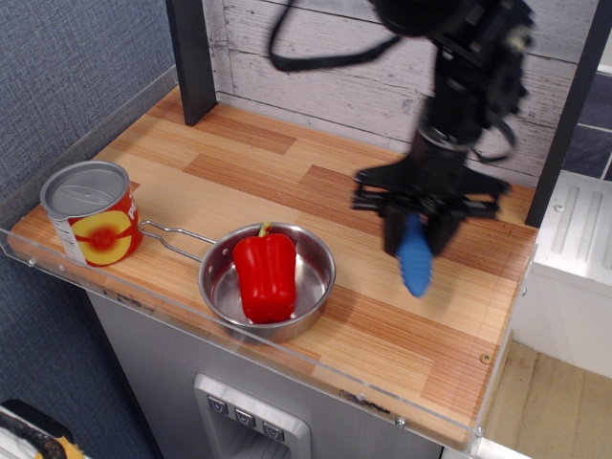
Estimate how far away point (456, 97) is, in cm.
33.0
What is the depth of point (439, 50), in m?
0.329
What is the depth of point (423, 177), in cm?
37.4
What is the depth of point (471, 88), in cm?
32.4
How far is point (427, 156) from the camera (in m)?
0.361
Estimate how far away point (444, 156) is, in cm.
36.0
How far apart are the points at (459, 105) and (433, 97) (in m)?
0.019
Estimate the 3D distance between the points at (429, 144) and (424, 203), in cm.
5.6
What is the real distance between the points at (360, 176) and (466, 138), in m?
0.073
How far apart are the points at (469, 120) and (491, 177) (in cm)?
7.5
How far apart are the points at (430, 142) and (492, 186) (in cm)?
6.8
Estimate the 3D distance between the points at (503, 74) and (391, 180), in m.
0.104
